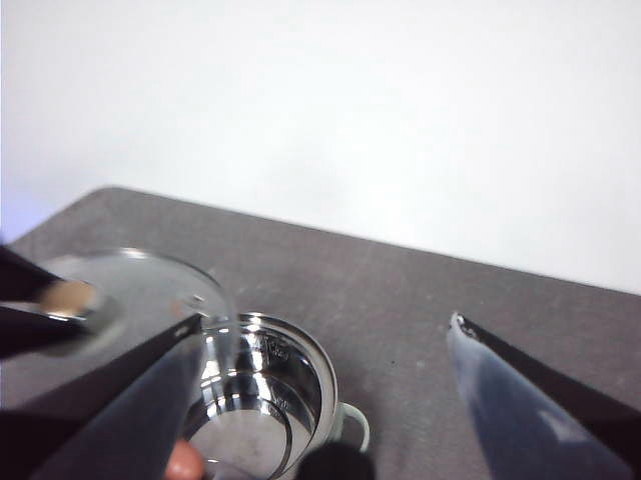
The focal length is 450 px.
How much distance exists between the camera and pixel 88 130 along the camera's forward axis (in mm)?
1004

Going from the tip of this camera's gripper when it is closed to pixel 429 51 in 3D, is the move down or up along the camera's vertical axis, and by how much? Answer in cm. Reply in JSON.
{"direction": "up", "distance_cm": 30.8}

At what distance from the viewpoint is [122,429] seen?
8.5 centimetres

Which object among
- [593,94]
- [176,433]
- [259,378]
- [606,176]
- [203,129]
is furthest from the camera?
[203,129]

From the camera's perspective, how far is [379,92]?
0.74 meters

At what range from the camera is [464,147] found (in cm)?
74.4

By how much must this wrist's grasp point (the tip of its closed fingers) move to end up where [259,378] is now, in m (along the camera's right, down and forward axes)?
(-0.085, 0.148, 0.426)

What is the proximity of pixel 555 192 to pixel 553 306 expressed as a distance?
190mm

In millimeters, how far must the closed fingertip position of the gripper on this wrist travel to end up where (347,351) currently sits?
568

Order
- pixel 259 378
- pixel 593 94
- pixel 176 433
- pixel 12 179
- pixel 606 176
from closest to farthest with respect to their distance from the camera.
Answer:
pixel 176 433 < pixel 259 378 < pixel 593 94 < pixel 606 176 < pixel 12 179

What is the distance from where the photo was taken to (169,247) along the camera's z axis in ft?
2.91

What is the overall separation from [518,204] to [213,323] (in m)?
0.57

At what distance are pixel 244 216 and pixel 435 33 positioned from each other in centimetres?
52.9

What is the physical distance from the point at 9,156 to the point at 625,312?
1372mm

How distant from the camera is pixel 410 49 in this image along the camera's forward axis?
2.261 ft

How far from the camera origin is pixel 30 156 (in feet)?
3.61

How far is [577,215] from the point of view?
74.4 centimetres

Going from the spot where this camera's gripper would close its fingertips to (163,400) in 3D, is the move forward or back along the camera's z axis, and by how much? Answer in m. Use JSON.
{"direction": "back", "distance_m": 0.033}

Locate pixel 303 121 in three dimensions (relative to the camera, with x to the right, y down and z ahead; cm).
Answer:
(-4.4, -21.3, 82.0)

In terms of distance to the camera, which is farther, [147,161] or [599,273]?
[147,161]

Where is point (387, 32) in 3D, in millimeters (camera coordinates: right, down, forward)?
(89, -313, 687)

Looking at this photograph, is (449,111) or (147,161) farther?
(147,161)

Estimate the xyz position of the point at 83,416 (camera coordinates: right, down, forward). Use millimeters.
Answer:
(-40, 30, 75)

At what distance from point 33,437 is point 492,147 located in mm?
752

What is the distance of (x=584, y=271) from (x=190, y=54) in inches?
31.56

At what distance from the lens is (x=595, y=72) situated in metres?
0.62
